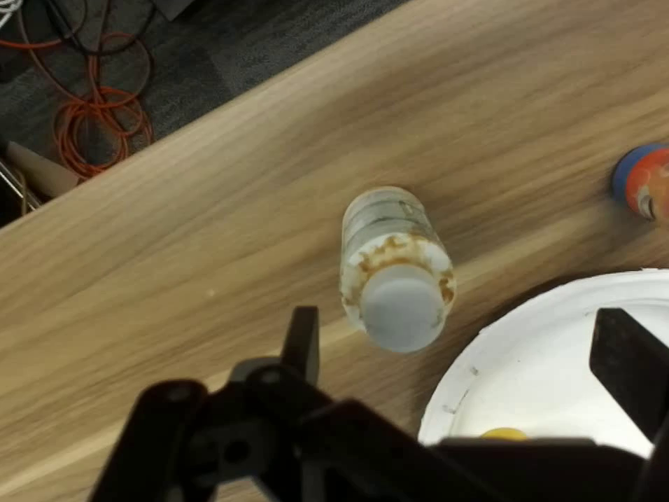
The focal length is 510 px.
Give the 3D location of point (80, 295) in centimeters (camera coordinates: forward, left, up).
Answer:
(26.8, 12.9, -2.3)

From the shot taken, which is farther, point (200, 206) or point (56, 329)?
point (56, 329)

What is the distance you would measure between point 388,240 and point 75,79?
52.98 inches

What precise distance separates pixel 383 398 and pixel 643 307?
0.14 metres

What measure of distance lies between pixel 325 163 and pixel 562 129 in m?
0.11

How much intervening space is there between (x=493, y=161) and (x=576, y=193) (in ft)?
0.14

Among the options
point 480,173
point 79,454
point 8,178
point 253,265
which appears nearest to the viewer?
point 480,173

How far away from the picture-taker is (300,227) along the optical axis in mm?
252

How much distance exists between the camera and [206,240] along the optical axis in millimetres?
256

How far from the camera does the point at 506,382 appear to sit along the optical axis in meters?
0.28

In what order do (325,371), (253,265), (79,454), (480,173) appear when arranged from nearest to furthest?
(480,173)
(253,265)
(325,371)
(79,454)

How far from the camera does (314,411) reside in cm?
9.7

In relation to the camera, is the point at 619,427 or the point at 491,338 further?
the point at 619,427

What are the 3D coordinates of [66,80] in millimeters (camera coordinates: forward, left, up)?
(1282, 646, 412)

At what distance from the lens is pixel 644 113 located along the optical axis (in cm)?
22.7

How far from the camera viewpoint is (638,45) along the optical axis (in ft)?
0.71

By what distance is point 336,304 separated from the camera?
0.873ft

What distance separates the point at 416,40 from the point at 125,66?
1230 millimetres

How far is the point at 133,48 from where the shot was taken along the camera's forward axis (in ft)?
4.11

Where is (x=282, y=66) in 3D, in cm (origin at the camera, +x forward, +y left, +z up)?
(125.2, 12.5, 44.7)

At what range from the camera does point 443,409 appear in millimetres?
262

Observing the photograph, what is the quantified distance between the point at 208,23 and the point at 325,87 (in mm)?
1140

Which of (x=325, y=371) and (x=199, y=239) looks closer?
(x=199, y=239)
